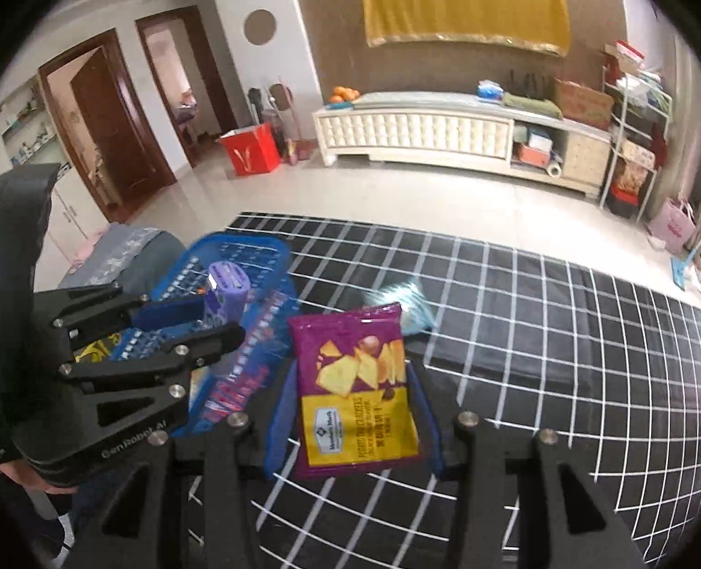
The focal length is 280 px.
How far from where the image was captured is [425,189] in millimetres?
1359

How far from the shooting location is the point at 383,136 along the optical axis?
1.454 metres

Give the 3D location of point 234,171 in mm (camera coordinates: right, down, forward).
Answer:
(-991, -977, 2128)

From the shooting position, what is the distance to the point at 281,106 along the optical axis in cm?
177.8

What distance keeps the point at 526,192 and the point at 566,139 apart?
1.322 ft

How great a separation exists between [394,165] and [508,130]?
0.721 m

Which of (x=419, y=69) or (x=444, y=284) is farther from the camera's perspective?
(x=419, y=69)

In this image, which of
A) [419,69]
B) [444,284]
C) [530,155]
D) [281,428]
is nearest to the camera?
[281,428]

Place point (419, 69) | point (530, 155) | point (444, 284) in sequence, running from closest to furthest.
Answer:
point (444, 284) < point (530, 155) < point (419, 69)

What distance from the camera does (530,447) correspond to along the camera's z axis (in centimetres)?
6.2

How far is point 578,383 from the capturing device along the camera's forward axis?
25.0cm

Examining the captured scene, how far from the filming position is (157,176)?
241.5 cm

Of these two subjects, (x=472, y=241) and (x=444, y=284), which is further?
(x=472, y=241)

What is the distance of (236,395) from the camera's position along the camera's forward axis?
0.833 feet

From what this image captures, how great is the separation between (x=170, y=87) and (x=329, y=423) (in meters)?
5.525

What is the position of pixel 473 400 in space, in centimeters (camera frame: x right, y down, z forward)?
(13.9, 13.1, 27.7)

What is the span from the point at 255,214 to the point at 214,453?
63.9cm

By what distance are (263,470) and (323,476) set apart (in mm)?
51

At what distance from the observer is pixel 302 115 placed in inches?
73.06

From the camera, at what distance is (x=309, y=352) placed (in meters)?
0.119

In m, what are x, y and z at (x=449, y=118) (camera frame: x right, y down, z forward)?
(0.511, -0.872, 1.214)

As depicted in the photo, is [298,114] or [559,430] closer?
[559,430]

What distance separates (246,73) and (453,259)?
7.413 feet
